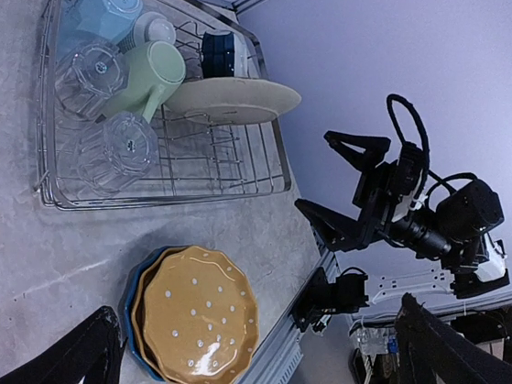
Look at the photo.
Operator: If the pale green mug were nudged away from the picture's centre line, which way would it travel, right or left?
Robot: left
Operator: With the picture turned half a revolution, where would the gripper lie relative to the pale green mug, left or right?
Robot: left
